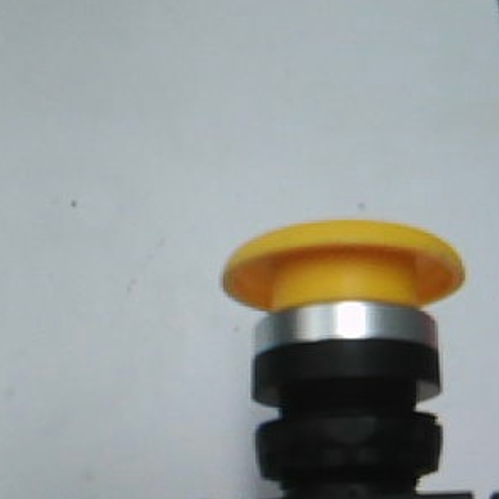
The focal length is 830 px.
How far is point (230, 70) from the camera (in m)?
0.222
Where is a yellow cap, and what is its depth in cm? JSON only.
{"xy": [332, 261], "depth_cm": 11.3}
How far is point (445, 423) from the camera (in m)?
0.215
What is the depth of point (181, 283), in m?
0.209
